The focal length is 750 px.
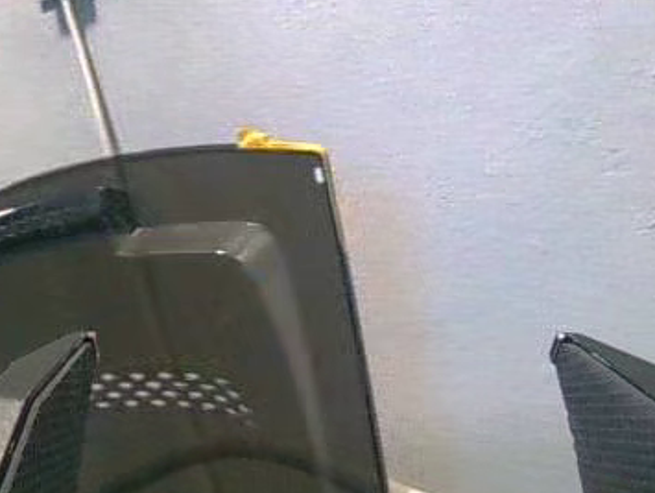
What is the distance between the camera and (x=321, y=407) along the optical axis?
424mm

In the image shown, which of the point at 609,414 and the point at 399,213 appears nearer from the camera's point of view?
the point at 609,414

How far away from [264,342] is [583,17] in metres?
0.328

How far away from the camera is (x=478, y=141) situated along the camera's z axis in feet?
1.883

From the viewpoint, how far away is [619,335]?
550 millimetres

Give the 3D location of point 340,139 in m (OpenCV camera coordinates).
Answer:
(0.009, -0.086, 0.608)

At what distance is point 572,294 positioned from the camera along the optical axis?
0.558 meters

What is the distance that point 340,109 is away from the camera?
0.607 metres

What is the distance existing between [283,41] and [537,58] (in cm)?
20.1

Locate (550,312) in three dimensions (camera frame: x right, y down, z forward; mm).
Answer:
(162, 49, 563)

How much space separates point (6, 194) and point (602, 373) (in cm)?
46.8

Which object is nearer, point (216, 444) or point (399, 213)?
point (216, 444)

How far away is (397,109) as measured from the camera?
1.945 ft

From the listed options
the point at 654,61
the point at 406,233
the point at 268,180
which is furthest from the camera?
the point at 406,233

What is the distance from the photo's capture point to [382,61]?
0.595 m

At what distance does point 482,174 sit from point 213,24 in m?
0.263

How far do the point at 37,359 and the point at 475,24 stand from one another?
52.8 cm

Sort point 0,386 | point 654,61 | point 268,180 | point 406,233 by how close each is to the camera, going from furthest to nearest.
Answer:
point 406,233 → point 654,61 → point 268,180 → point 0,386

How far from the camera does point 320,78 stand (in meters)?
0.611

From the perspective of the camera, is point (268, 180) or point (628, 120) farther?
point (628, 120)

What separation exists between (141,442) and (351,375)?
0.156 meters

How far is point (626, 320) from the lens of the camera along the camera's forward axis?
1.799ft

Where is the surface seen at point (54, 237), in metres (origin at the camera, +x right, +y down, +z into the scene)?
(-0.178, -0.006, 0.468)
